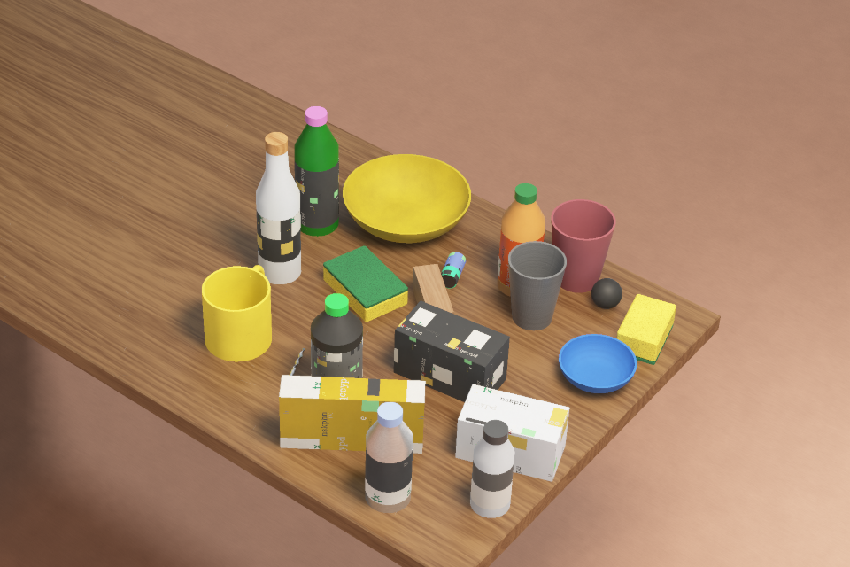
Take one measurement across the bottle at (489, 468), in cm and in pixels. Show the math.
True size: about 4.8 cm
Edge pixels: (473, 467), (513, 470)
Apparent size = sqrt((513 - 473)^2 + (470 - 467)^2) = 40 px
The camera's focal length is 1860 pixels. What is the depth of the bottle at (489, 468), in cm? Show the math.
Depth = focal length * true size / apparent size = 1860 * 4.8 / 40 = 223.2 cm
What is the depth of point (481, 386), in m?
2.356
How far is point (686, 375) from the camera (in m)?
3.438
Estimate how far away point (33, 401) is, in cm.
333.5
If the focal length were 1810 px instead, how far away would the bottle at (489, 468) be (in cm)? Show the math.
Depth = focal length * true size / apparent size = 1810 * 4.8 / 40 = 217.2 cm
